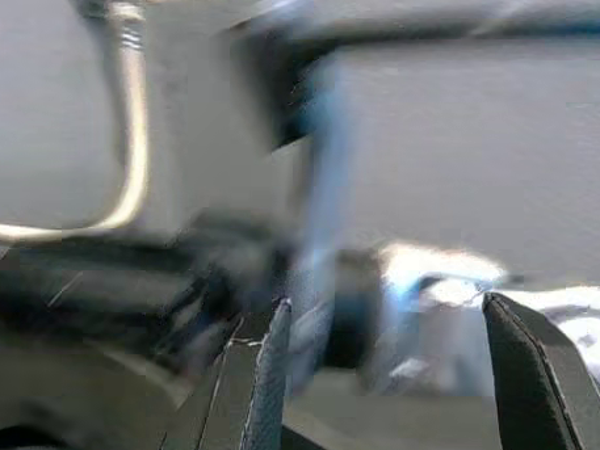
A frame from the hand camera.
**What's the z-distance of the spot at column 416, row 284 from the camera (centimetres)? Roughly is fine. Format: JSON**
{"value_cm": 17}

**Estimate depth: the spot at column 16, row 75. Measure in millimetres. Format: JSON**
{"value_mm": 611}

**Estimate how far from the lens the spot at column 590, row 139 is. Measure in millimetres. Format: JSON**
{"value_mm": 499}

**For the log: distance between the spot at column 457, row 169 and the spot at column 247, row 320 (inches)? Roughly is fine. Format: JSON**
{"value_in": 20}

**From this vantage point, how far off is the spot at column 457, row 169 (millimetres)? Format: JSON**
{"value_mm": 565}

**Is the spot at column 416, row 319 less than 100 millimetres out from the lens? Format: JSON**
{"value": false}

